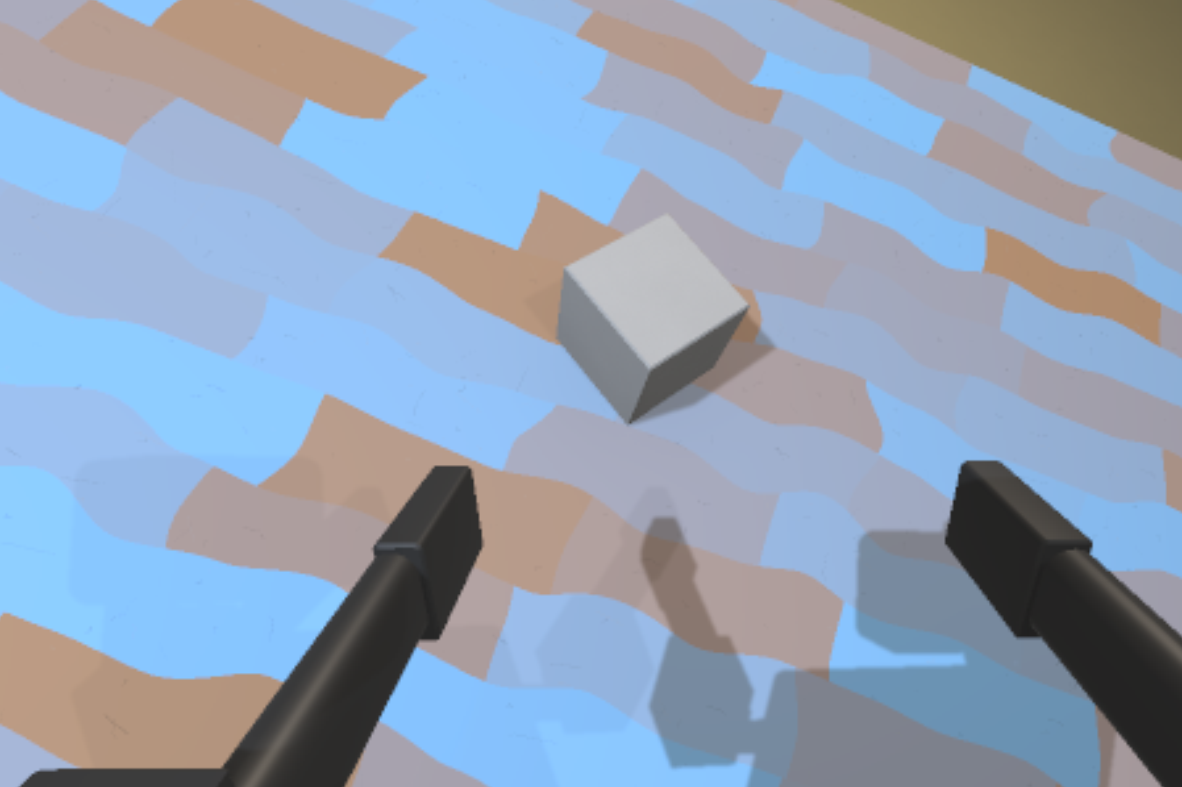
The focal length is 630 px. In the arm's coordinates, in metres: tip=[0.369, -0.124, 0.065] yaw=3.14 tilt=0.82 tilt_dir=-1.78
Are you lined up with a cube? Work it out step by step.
Cube: pixel (646, 317)
Going straight down, the gripper lands at: (620, 594)
Error right in the image ~ 0.000 m
Error up in the image ~ 0.091 m
Image right, in the arm's axes = (cos(yaw), sin(yaw)) = (cos(3.14), sin(3.14)) = (-1.000, 0.002)
Image up, in the arm's axes = (-sin(yaw), cos(yaw)) = (-0.002, -1.000)
Move = error right * image right + error up * image up = 0.000 * (-1.000, 0.002) + 0.091 * (-0.002, -1.000) = (0.000, -0.091) m
Target = tip + move = (0.369, -0.124) + (0.000, -0.091) = (0.369, -0.215) m
Distance to move = sqrt(0.000**2 + (-0.091)**2) = 0.091 m
Lined up (within 0.02 m)? 0.091 >= 0.02, so no
